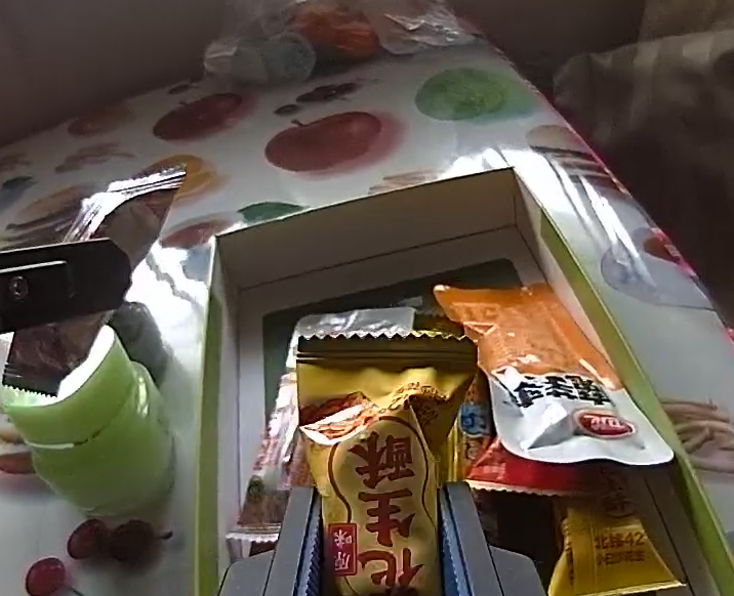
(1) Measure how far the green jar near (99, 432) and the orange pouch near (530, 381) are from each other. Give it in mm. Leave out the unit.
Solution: 146
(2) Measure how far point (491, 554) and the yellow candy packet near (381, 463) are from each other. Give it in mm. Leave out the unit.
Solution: 27
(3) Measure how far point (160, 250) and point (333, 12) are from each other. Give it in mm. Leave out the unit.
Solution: 258
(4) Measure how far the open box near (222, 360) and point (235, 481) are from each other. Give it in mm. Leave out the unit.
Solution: 53
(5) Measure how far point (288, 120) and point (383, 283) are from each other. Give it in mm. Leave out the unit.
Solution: 229
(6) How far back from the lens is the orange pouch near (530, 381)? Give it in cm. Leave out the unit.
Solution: 19.8
